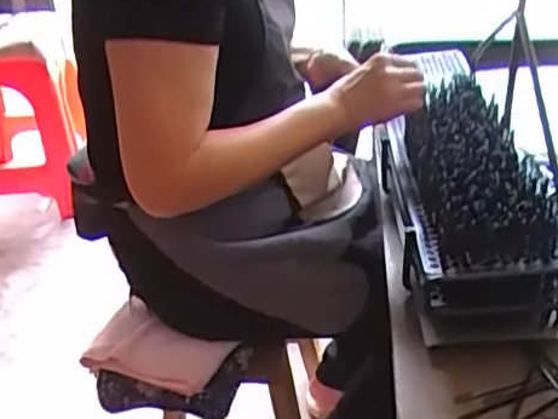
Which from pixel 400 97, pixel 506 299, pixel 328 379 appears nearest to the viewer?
pixel 506 299

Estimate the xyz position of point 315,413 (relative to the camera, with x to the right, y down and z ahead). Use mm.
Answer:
(68, 381, 1347)

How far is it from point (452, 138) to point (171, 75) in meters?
0.309

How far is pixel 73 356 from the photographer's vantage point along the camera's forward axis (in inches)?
62.70

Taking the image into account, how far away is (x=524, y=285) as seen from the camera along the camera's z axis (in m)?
0.646

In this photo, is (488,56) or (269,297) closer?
(269,297)

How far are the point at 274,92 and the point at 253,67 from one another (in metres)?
0.040

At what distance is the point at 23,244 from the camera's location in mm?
2048

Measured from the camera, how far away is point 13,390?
150.6 cm

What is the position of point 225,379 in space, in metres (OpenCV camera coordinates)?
(-0.070, 0.222, 0.940)

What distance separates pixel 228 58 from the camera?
2.659 ft

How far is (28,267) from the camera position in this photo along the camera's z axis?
1906mm

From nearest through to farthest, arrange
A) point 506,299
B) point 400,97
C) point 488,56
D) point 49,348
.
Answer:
point 506,299
point 400,97
point 488,56
point 49,348

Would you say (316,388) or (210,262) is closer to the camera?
(210,262)

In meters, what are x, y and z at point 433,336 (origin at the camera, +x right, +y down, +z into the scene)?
(0.144, 0.118, 0.673)

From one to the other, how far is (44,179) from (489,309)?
1577 mm

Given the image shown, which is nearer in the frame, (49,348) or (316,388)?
(316,388)

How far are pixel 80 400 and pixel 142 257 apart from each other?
621mm

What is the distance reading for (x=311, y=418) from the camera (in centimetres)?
134.9

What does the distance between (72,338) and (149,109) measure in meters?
1.043

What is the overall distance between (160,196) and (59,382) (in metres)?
0.700

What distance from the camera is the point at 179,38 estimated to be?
750 mm

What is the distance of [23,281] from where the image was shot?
180.1 centimetres
